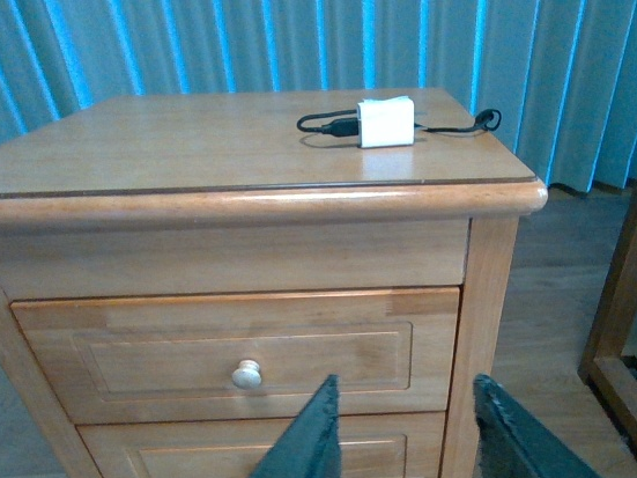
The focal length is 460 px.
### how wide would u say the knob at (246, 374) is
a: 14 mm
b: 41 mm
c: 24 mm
c

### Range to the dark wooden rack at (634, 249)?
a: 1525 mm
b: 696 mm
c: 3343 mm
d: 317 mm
b

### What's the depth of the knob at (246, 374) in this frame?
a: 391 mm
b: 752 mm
a

